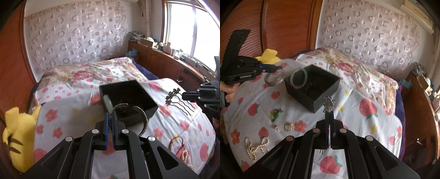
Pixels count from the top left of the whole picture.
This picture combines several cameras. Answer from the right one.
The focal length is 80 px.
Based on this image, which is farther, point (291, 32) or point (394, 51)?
point (394, 51)

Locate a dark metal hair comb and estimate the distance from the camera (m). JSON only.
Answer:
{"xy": [328, 103], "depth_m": 0.144}

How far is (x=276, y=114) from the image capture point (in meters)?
0.20

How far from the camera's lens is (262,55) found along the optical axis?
0.46m

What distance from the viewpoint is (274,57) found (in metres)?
0.57

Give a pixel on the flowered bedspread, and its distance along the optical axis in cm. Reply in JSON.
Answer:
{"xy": [357, 123], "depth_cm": 22.6}

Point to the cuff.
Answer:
(274, 79)

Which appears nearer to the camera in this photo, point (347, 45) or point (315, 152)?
point (315, 152)

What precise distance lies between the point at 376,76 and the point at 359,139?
115.3cm

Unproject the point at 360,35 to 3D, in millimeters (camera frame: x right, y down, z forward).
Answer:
(675, -1232, 1423)

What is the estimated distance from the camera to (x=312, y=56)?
3.203ft

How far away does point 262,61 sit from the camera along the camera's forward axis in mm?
489

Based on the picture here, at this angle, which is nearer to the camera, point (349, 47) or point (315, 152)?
point (315, 152)

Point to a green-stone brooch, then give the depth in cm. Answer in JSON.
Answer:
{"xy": [274, 114], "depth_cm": 19.8}

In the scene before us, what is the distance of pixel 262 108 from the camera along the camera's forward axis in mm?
199

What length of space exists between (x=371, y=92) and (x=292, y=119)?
2.386 ft

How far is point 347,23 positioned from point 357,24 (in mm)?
233

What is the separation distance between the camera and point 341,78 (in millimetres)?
788

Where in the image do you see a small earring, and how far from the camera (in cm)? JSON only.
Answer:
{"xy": [276, 127], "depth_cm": 17.5}

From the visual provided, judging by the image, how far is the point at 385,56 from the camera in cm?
141.6

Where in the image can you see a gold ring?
(288, 126)

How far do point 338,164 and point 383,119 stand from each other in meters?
0.21

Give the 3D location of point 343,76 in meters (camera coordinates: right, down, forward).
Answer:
(0.133, -0.166, 0.836)
